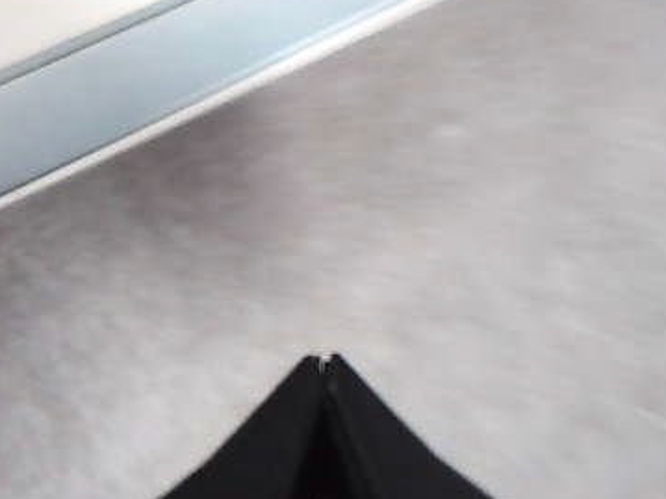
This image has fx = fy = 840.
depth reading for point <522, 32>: 23.2 cm.
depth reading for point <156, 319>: 20.4 cm.
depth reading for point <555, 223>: 23.7 cm.
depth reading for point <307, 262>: 21.5 cm.
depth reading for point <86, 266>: 19.8 cm.
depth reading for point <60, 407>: 19.8 cm.
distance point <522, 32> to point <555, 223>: 5.4 cm.
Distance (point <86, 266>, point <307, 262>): 5.4 cm.
